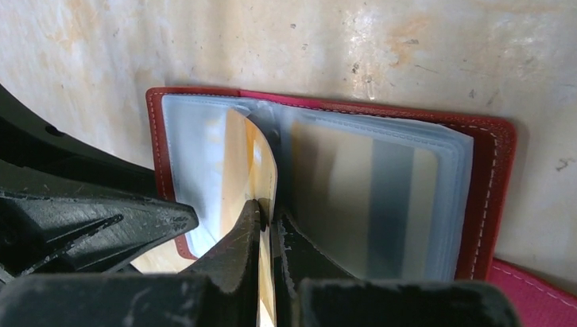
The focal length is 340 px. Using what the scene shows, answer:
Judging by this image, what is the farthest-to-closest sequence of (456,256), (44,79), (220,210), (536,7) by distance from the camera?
(44,79)
(220,210)
(456,256)
(536,7)

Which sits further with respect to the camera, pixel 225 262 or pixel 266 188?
pixel 266 188

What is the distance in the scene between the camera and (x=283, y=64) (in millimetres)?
129

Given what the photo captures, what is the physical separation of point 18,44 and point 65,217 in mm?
286

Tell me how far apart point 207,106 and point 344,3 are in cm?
7.7

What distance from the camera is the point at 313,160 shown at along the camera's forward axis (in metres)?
0.13

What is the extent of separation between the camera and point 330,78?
0.12 m

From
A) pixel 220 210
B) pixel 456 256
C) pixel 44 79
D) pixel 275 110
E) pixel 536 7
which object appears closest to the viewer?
pixel 536 7

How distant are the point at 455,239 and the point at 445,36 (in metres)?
0.06

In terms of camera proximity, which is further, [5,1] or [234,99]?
[5,1]

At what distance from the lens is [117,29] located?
0.20 m

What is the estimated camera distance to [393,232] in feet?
0.38

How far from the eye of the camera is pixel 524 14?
0.08m

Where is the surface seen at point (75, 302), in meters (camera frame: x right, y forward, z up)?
(-0.020, 0.032, -0.013)

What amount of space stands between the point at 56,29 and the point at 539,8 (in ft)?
1.01

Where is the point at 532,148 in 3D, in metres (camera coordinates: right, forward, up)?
(0.062, 0.087, 0.004)

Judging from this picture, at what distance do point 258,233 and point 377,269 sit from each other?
0.159ft

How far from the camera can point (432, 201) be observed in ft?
0.34

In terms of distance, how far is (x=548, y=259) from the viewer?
0.305 ft

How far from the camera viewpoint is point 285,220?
115 millimetres

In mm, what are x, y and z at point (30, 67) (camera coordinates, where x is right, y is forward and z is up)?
(-255, 328, 95)

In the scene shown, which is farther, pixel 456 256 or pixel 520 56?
pixel 456 256

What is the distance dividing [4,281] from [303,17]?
0.543 ft
